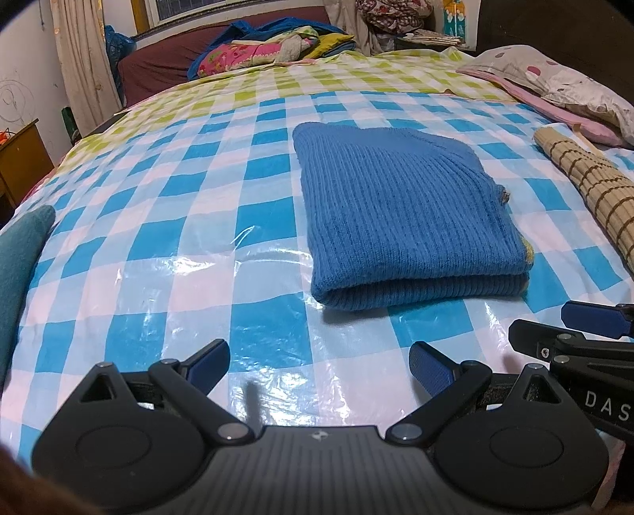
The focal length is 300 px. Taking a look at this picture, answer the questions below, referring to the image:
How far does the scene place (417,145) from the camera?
0.838ft

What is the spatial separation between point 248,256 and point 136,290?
0.105 metres

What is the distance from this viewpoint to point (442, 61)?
0.952 m

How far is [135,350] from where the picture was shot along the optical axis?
0.614 feet

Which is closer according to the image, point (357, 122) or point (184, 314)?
point (184, 314)

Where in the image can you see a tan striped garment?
(590, 190)

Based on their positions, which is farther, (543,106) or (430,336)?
(543,106)

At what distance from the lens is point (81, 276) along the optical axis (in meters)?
0.236

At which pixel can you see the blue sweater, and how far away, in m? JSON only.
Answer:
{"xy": [403, 221], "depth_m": 0.190}

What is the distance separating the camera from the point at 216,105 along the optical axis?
59.8cm

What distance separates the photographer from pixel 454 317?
0.186 metres

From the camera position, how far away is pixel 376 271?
6.85 inches

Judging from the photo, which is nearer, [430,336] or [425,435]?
[425,435]

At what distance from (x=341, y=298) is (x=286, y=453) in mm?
134

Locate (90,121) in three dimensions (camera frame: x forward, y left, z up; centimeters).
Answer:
(145.1, 169.0, 113.8)

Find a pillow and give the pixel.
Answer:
(555,82)

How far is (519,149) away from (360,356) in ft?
1.343

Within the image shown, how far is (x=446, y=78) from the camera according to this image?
0.692 m

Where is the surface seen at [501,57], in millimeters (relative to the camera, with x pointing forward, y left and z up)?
(611, -584, 700)

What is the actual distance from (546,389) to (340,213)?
0.505 ft
